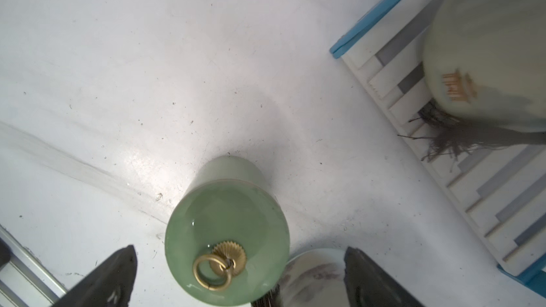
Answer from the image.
(1) Lateral shift needed to align the end effector with the green jar at pixel (227, 210)?
Solution: Left 0.3 inches.
(2) Would the hand remain short of the green jar at pixel (227, 210) following a 2 inches forward move along its axis? Write 1 for yes and 0 for no.
Solution: 0
